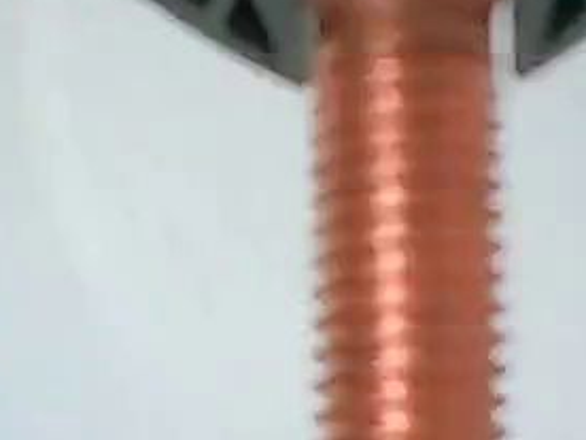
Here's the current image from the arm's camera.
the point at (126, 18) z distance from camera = 241 mm
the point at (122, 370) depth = 255 mm
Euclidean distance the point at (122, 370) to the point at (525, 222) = 111 mm
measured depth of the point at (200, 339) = 254 mm
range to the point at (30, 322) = 252 mm
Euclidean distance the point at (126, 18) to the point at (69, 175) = 43 mm
